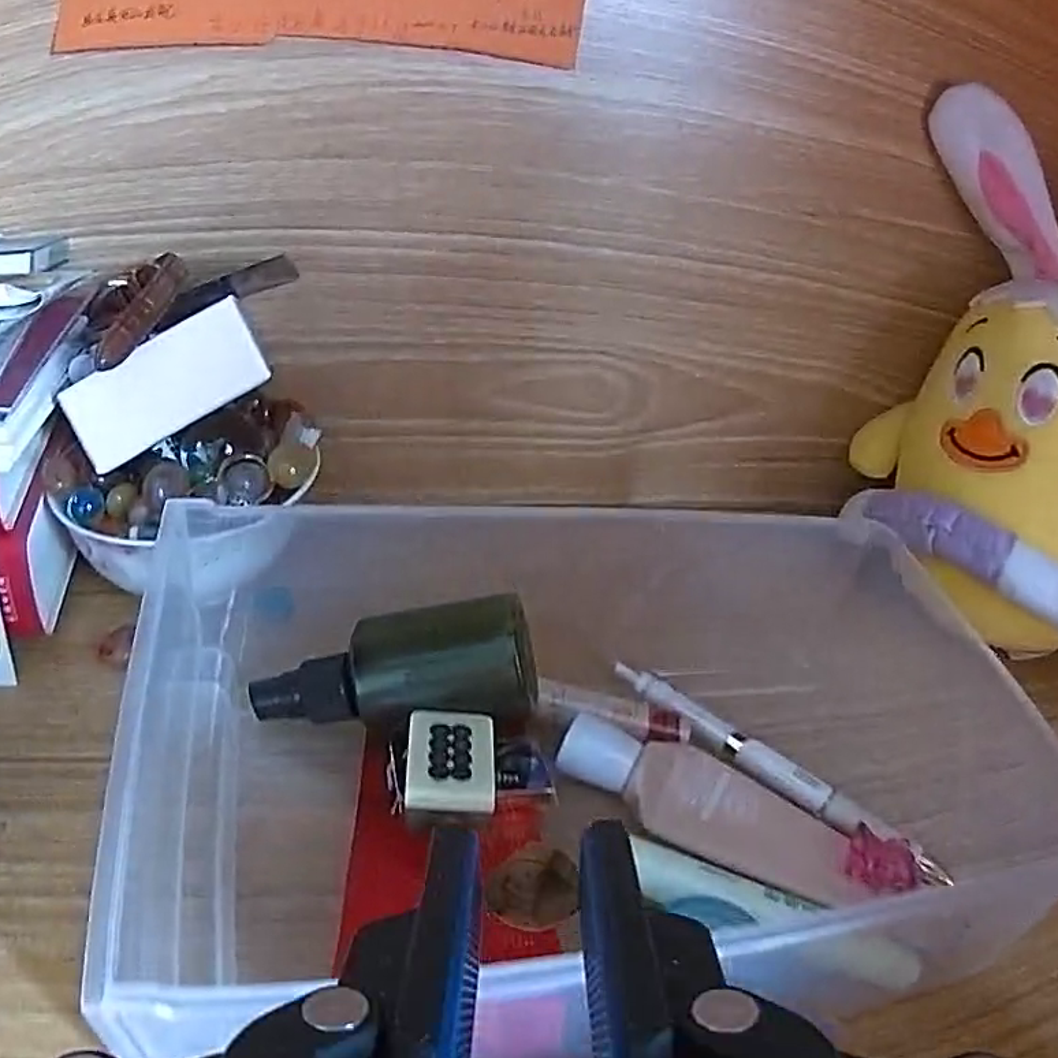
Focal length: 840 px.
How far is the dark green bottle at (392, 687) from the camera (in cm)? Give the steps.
True size ≈ 3.6 cm
Edges: (380, 616), (400, 730)
Apparent size = sqrt((400 - 380)^2 + (730 - 616)^2) = 116 px
Distance from the camera = focal length * true size / apparent size = 840 * 3.6 / 116 = 26.1 cm
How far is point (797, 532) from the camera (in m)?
0.297
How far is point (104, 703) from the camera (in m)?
0.274
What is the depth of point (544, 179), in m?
0.317
